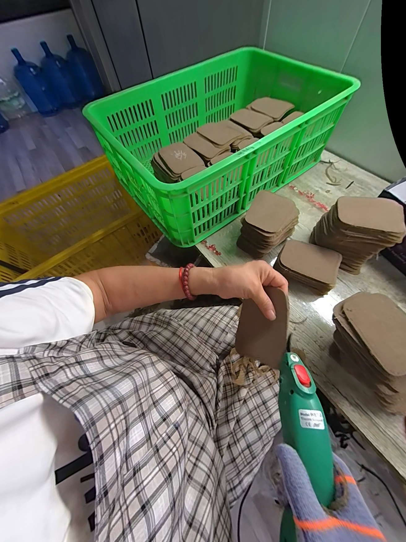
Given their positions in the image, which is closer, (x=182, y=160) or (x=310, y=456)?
(x=310, y=456)

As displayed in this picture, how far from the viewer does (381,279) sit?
447 millimetres

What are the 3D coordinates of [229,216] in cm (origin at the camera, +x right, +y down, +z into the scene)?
(7.5, -15.6, 54.0)

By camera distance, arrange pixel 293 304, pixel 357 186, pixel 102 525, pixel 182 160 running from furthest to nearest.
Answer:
pixel 357 186 > pixel 182 160 > pixel 293 304 > pixel 102 525

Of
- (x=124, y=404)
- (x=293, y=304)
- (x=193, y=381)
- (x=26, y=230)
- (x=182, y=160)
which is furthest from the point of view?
(x=26, y=230)

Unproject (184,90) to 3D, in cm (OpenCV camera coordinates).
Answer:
(-6.0, -59.3, 62.6)

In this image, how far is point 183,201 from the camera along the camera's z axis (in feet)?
1.238

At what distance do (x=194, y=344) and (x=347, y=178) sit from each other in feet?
2.297

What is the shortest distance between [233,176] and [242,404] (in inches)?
18.53

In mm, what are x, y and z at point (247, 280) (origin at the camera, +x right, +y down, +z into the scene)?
(62, 13, 268)

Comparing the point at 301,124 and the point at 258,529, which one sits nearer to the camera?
the point at 301,124

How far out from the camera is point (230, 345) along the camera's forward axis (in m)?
0.417

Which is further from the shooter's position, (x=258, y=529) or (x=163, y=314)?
(x=258, y=529)

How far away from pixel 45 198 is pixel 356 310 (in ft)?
4.637

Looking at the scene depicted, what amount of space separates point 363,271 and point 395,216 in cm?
13.4

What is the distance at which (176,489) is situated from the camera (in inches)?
6.62

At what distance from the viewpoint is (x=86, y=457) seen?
0.149m

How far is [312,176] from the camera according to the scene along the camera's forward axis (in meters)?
0.623

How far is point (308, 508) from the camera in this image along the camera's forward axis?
0.526ft

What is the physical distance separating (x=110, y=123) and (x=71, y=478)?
76.1 centimetres

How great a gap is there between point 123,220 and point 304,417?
32.50 inches

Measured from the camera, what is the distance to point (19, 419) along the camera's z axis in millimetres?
128

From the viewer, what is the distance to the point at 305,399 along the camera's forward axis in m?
0.204
